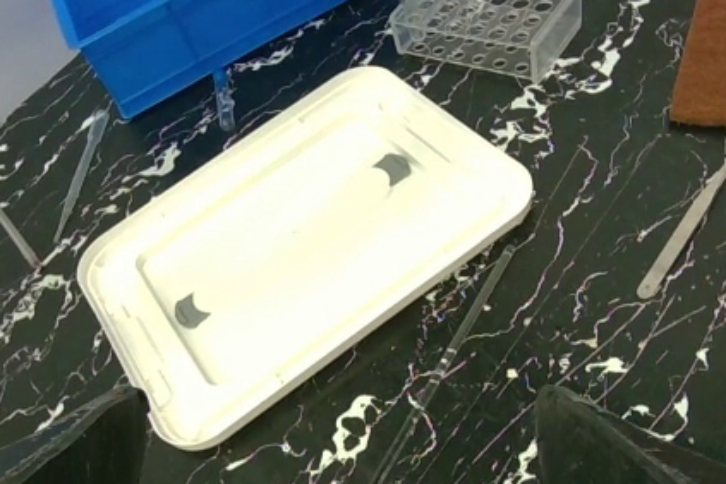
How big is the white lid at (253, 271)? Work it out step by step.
Physical span ≈ 29.3 cm
Edges: (124, 365), (459, 123)
Apparent span = sqrt((459 - 124)^2 + (365 - 123)^2) = 413 px
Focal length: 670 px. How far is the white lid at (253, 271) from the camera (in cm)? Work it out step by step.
Distance = focal length * physical span / apparent span = 670 * 29.3 / 413 = 47.5 cm
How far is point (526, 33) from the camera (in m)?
0.50
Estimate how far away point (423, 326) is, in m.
0.42
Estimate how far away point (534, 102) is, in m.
0.50
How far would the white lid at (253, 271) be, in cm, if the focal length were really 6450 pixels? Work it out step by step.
Distance = focal length * physical span / apparent span = 6450 * 29.3 / 413 = 457.6 cm
